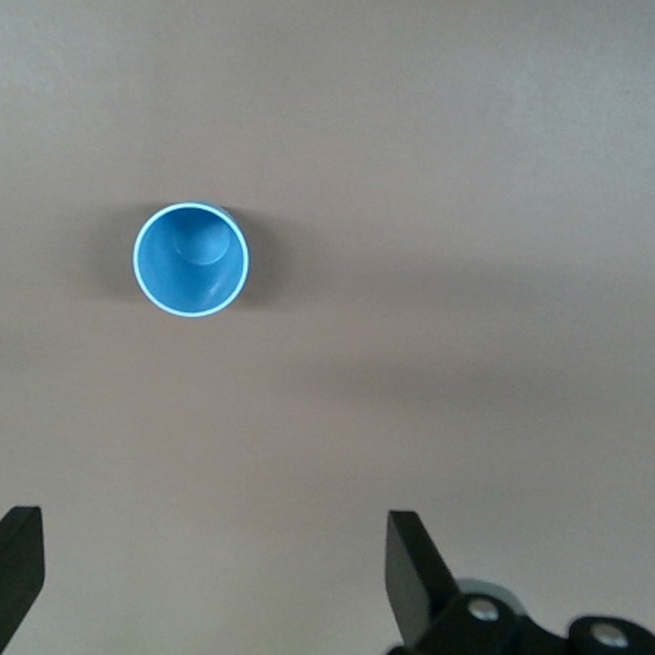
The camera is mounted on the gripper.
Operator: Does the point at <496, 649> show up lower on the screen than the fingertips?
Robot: yes
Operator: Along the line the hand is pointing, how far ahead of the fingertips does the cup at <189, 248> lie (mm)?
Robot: 347
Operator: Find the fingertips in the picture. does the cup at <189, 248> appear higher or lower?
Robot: higher
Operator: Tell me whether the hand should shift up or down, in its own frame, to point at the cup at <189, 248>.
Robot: up
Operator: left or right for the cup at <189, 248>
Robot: left
